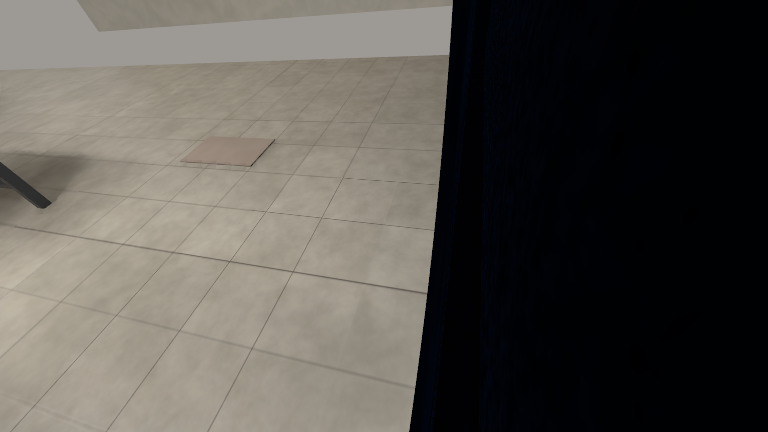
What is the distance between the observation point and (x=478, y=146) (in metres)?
2.16

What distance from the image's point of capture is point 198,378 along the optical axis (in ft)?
3.93

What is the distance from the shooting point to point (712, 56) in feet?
0.60

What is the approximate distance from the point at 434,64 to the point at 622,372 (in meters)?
3.77

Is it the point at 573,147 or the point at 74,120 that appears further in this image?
the point at 74,120

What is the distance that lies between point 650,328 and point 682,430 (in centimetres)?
6.3

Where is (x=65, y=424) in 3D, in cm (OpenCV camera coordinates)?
(-124.7, 81.6, 112.9)

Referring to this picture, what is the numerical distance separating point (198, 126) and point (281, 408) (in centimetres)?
286.8

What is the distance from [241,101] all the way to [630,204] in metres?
3.75

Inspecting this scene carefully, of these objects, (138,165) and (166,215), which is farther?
(138,165)

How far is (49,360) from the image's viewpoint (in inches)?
52.09

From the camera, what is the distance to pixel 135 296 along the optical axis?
1.52m

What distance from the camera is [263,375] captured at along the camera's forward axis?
1.18m

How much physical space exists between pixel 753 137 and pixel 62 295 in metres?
2.47

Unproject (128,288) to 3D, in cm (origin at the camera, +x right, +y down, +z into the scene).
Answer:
(-138.7, 39.4, 156.6)

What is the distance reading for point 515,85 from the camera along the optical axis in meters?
0.95

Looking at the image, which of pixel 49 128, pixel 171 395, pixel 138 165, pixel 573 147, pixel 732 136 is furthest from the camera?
pixel 49 128

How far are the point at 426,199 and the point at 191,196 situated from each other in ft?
5.54

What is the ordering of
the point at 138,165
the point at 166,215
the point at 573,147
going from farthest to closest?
the point at 138,165 > the point at 166,215 > the point at 573,147

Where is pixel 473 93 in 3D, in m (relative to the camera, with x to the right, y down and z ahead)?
(0.866, -1.185, 2.792)

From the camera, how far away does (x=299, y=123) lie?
273.1cm

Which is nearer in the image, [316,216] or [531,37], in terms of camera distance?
[531,37]

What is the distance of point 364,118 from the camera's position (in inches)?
104.90
